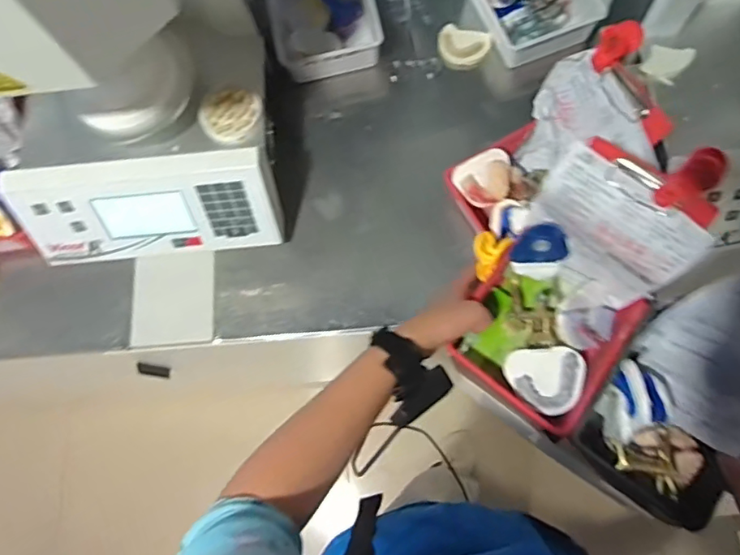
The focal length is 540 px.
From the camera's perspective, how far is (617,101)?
0.593 meters

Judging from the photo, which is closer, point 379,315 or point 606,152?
point 606,152

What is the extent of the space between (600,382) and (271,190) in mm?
458

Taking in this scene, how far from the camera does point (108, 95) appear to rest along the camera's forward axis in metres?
0.661

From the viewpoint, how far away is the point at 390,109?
2.761ft

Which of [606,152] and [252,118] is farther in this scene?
[252,118]

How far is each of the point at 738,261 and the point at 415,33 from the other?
0.586 metres

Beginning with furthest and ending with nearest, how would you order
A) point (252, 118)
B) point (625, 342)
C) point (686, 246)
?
point (252, 118), point (625, 342), point (686, 246)

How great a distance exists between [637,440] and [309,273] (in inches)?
18.24

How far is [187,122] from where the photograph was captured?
27.75 inches

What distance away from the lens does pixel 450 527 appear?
1.770 feet

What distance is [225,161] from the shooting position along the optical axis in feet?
2.220

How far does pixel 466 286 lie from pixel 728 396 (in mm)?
286

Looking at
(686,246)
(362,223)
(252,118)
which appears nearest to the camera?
(686,246)

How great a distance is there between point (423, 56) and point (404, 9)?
8.6 centimetres

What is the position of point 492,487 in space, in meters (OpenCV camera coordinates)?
(0.356, 0.609, 1.553)

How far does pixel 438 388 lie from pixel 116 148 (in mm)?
504

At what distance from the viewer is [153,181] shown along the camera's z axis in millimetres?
692

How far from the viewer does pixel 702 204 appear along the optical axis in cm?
44.9

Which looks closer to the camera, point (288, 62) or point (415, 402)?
point (415, 402)

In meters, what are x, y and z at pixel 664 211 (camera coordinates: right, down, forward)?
(0.258, -0.058, 0.459)

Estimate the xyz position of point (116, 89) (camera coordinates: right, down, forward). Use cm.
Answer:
(-30.1, -22.4, 65.7)

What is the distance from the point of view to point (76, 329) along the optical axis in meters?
0.816
